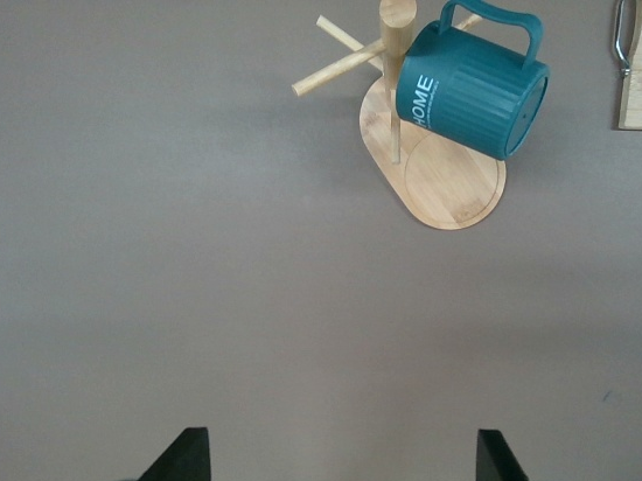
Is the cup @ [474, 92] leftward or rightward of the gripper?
right
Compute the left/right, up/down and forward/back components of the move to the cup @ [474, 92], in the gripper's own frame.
Right 8.7 cm / up 19.0 cm / forward 18.9 cm.
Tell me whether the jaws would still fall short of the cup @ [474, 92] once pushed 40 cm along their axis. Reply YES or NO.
NO.
